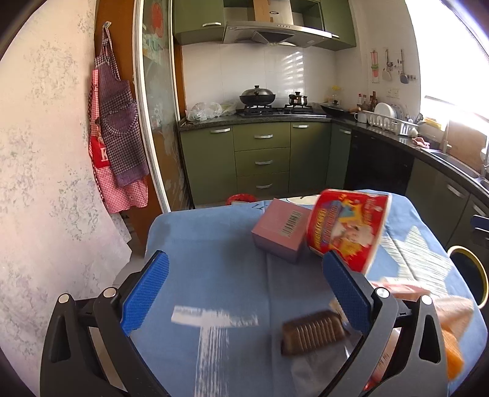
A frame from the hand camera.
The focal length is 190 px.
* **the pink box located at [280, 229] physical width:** 0.077 meters
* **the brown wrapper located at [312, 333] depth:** 0.134 meters
